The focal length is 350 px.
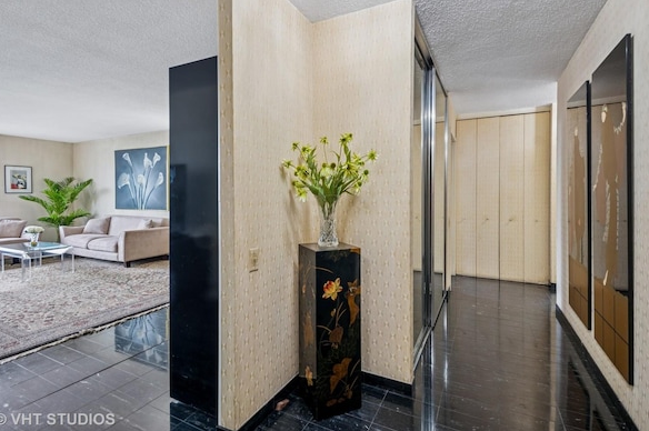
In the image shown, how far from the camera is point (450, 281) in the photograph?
4.95 m

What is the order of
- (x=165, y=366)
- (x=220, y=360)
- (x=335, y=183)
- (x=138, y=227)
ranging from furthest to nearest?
(x=138, y=227)
(x=165, y=366)
(x=335, y=183)
(x=220, y=360)

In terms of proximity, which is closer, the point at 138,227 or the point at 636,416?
the point at 636,416

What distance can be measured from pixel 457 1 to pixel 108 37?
9.20 feet

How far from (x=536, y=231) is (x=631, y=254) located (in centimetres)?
353

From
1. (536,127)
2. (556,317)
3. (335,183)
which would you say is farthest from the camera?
(536,127)

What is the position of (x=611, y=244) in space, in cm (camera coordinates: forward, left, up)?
(231, -184, -19)

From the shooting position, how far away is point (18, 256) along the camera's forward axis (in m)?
5.15

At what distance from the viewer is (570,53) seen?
326 cm

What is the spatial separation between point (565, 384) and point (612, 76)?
2.07m

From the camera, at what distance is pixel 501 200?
17.9 ft

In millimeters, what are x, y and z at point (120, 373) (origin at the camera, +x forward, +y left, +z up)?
(2541, 1505, -1165)

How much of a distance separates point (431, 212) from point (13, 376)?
11.7ft

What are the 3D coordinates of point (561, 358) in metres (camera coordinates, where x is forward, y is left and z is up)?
(2.88, -1.89, -1.14)

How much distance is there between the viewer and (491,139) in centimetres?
547

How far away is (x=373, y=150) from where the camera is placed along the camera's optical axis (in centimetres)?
237

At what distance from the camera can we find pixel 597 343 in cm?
266

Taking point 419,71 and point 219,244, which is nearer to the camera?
point 219,244

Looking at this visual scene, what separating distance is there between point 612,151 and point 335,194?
71.0 inches

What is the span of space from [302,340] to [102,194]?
26.3ft

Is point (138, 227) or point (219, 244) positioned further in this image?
point (138, 227)

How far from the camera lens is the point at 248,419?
75.6 inches

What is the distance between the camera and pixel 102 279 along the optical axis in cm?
516
